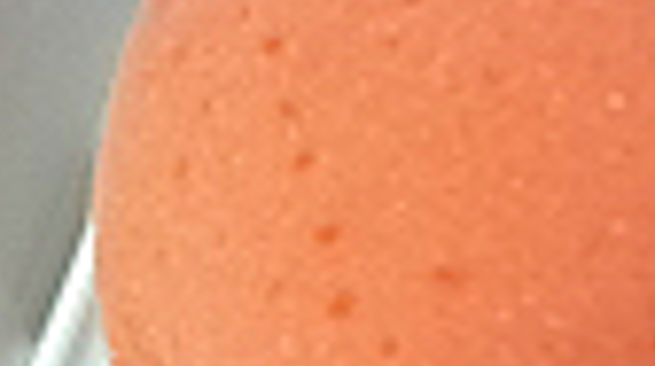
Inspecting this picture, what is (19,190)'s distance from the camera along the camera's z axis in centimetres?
24.9

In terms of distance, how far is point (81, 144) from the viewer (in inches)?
10.21

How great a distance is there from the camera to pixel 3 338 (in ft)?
0.87

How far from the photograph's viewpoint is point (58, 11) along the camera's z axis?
23.3 centimetres

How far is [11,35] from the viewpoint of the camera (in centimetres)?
22.7

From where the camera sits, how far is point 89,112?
0.844ft

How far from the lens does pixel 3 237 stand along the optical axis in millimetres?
252

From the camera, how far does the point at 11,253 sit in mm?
256
